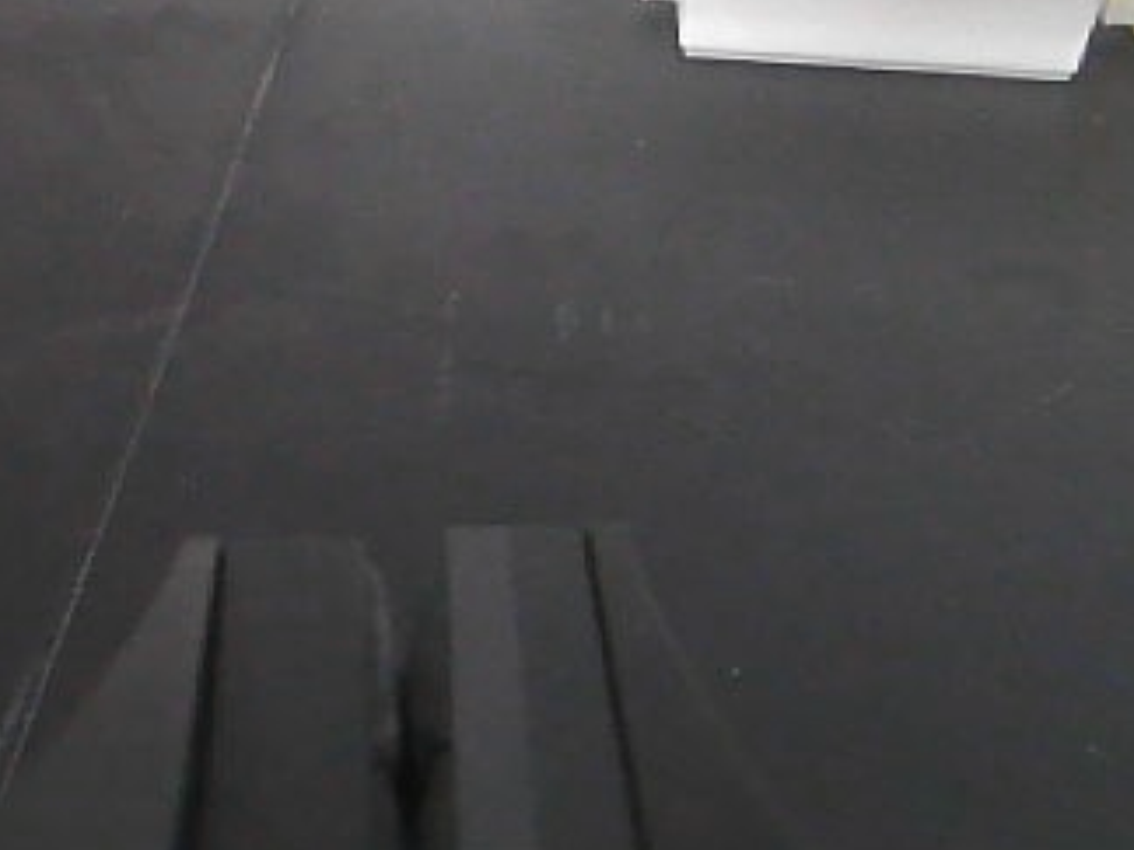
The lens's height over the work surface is 247 mm.
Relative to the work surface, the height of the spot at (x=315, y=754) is 176 mm.
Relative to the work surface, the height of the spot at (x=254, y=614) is 174 mm.
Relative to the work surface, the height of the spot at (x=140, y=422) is 0 mm.
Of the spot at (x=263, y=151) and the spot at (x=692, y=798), the spot at (x=263, y=151) is lower.
